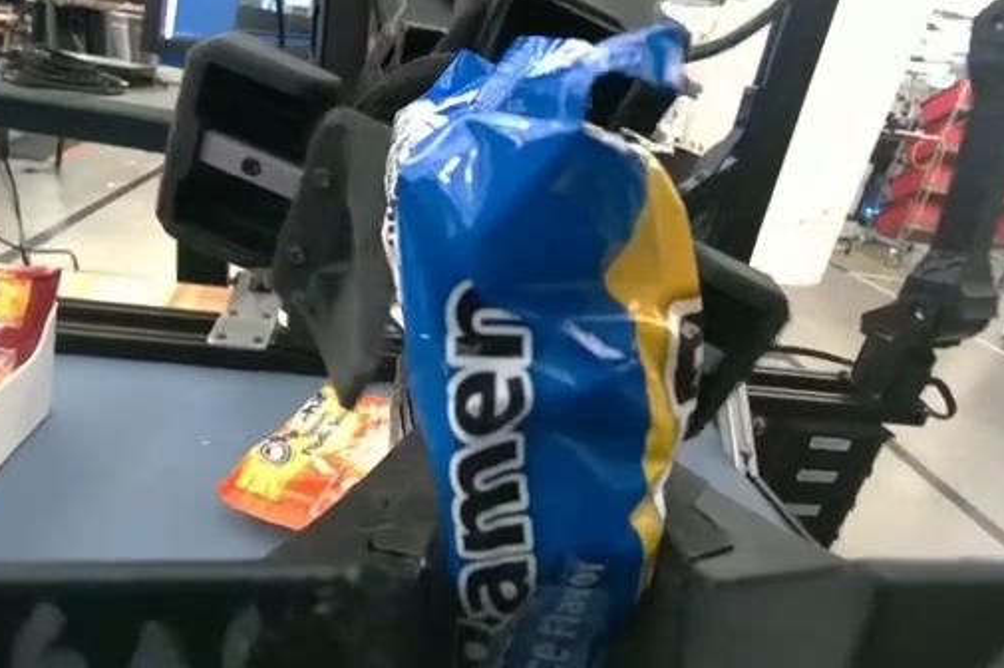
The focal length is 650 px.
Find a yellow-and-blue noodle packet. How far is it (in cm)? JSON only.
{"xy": [543, 261], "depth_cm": 5.7}
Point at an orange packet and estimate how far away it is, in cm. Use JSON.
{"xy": [297, 472], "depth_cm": 39.0}
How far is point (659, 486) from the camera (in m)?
0.062
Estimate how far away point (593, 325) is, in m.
0.059
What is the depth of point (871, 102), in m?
3.460
